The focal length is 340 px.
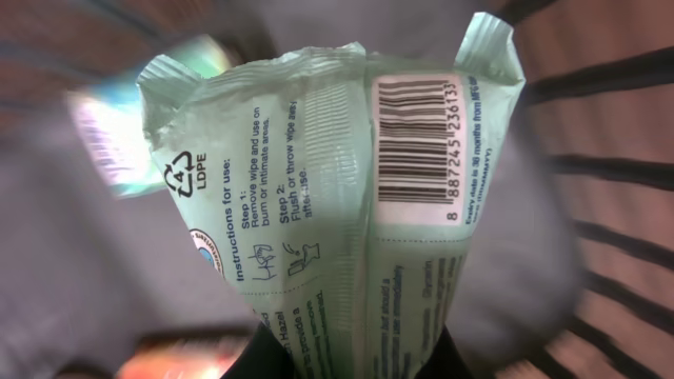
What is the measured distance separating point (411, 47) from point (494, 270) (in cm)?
12.3

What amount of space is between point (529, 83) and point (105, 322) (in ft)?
0.880

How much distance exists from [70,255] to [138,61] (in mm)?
123

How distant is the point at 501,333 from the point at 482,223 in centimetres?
6.5

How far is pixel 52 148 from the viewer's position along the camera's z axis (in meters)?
0.182

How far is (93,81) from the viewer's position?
16.3 cm

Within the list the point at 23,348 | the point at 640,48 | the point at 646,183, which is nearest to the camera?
the point at 640,48

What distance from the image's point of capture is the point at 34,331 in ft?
0.696

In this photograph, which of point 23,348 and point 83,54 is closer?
point 83,54

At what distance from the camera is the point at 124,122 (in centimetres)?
14.9

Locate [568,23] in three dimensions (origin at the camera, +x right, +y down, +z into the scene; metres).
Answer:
(0.078, -0.057, 0.115)

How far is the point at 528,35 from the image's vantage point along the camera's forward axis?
138 mm

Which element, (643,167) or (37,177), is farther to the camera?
(37,177)

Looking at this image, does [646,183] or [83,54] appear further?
[83,54]

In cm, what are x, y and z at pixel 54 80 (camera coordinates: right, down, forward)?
(-12.6, -4.9, 15.0)

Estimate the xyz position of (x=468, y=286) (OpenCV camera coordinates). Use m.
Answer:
(0.071, 0.053, 0.187)

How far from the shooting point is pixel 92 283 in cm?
20.3

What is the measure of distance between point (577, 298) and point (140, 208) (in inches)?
9.39

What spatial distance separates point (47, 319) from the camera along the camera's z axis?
8.26 inches

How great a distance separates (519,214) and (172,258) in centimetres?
19.2

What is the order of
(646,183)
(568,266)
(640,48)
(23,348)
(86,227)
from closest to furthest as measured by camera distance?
(640,48) < (646,183) < (568,266) < (86,227) < (23,348)

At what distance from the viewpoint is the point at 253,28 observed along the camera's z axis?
6.37 inches

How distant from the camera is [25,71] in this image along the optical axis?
0.138 meters
